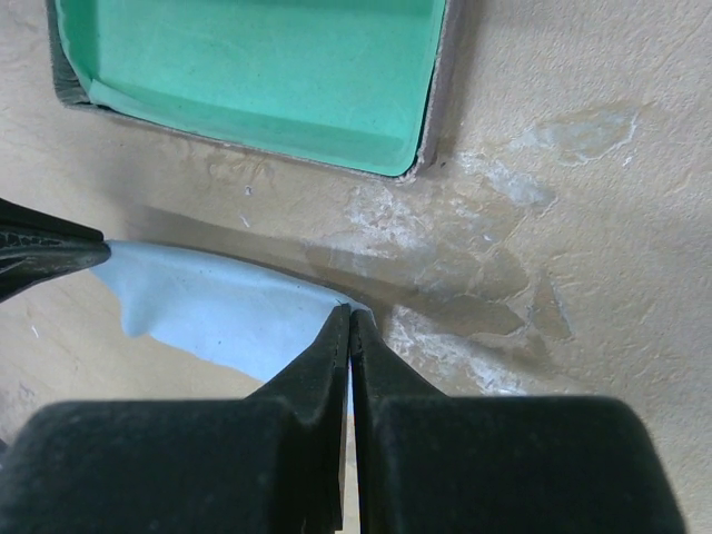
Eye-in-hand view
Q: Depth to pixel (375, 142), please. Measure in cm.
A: approximately 13.9 cm
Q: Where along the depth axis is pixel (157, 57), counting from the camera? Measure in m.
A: approximately 0.170 m
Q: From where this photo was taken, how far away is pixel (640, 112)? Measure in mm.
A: approximately 113 mm
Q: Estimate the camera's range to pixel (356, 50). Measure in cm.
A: approximately 13.5 cm
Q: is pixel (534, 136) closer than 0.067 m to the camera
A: no
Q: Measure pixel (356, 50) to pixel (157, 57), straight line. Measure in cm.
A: approximately 8.8 cm
